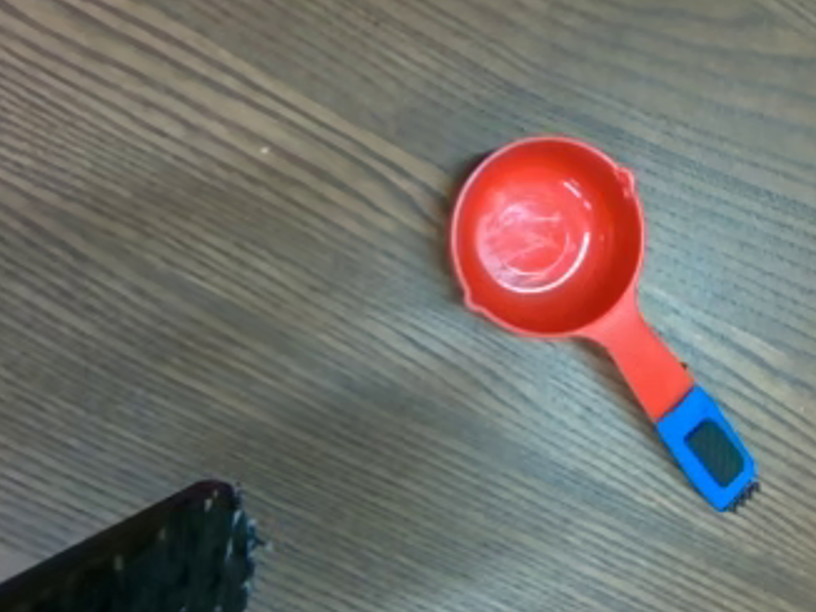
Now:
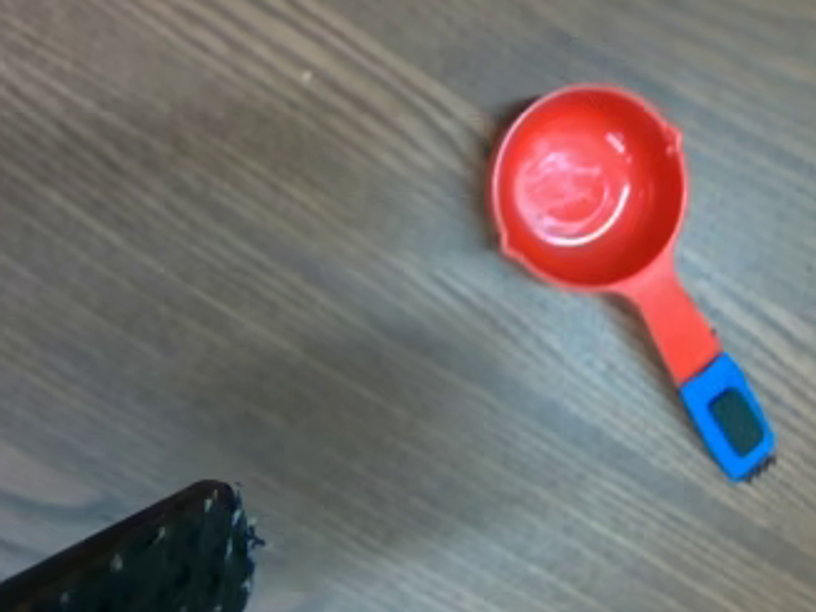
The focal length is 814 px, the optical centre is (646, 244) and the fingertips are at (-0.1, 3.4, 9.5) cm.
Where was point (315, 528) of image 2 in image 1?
[304, 596]
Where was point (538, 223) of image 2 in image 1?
[502, 274]
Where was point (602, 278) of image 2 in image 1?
[569, 323]
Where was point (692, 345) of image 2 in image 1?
[664, 381]
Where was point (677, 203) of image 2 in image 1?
[636, 244]
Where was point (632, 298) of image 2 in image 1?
[600, 340]
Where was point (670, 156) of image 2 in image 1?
[626, 198]
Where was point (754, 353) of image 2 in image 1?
[729, 382]
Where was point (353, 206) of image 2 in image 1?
[318, 273]
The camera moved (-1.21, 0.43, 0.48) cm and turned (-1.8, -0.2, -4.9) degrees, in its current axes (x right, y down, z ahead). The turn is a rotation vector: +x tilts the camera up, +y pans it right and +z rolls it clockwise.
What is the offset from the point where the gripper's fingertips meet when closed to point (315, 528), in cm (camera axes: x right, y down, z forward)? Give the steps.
In image 1: (304, 596)
Lens distortion: small
Corrected for the turn = (304, 596) rotated by (1.8, 0.2, 4.9) degrees = (284, 536)
Parallax in x = 284 − 315 = -31 px
Pixels from centre = 284 − 646 = -362 px
Depth = (focal length × move right − pixels from centre × move ahead) ÷ parallax = (814 × (-1.21) − (-362) × 0.48) ÷ (-31) = (-984.94 − (-173.76)) ÷ (-31) = -811.18 ÷ (-31) = 26.2 cm
Right of the camera = (x − centre x) × depth ÷ focal length = (315 − 646) × 26.2 ÷ 814 = -10.7 cm
Down from the camera = (y − centre y) × depth ÷ focal length = (528 − 244) × 26.2 ÷ 814 = 9.1 cm
Offset = (right, down, depth) − fingertips = (-10.7, 9.1, 26.2) − (-0.1, 3.4, 9.5) = (-10.6, 5.7, 16.7) cm
Is that point where the fingertips would close? no
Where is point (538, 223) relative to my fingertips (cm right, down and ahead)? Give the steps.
In image 1: (502, 274)
Lens distortion: small
Corrected for the turn = (502, 274) rotated by (1.8, 0.2, 4.9) degrees = (504, 236)
Parallax in x = 504 − 538 = -34 px
Pixels from centre = 504 − 646 = -142 px
Depth = (focal length × move right − pixels from centre × move ahead) ÷ parallax = (814 × (-1.21) − (-142) × 0.48) ÷ (-34) = (-984.94 − (-68.16)) ÷ (-34) = -916.78 ÷ (-34) = 27.0 cm
Right of the camera = (x − centre x) × depth ÷ focal length = (538 − 646) × 27.0 ÷ 814 = -3.6 cm
Down from the camera = (y − centre y) × depth ÷ focal length = (223 − 244) × 27.0 ÷ 814 = -0.7 cm
Offset = (right, down, depth) − fingertips = (-3.6, -0.7, 27.0) − (-0.1, 3.4, 9.5) = (-3.5, -4.1, 17.5) cm
Is that point where the fingertips would close? no
